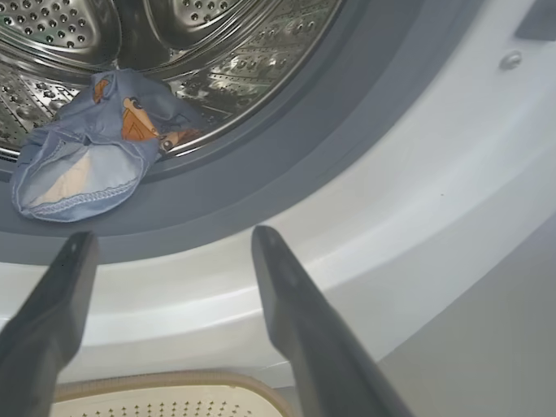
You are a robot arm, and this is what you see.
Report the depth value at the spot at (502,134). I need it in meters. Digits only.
0.229
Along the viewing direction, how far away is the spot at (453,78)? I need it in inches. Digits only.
7.8
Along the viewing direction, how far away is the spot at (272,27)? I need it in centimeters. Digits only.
47.1
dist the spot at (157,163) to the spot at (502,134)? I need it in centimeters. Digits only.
20.1
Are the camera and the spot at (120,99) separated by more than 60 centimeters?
no
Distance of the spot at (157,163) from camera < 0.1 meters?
no
